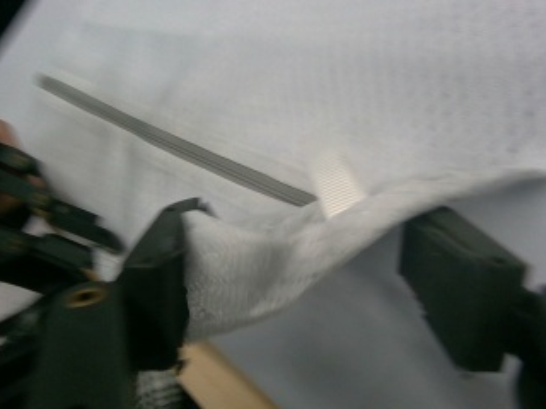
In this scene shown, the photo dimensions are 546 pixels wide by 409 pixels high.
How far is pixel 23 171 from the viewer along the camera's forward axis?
0.640 ft

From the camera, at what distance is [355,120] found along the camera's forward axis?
175 millimetres

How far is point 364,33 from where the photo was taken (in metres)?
0.188

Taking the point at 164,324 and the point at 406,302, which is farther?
the point at 406,302

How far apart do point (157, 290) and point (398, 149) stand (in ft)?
0.407

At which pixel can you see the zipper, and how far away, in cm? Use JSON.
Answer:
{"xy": [173, 145], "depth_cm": 22.9}

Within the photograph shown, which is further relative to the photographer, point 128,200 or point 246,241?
point 128,200

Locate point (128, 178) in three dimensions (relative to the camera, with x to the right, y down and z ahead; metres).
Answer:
(-0.093, -0.017, 0.239)

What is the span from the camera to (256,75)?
0.706 ft

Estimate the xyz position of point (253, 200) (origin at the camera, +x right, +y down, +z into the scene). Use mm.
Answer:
(-10, -2, 187)

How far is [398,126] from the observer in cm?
16.3

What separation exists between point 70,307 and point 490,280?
0.246ft

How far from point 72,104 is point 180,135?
0.138m

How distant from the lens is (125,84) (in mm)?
277

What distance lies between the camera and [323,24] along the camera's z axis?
0.203 metres

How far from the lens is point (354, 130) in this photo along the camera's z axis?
173 millimetres

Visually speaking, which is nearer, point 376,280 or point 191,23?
point 376,280

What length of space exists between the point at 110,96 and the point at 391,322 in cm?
25.5
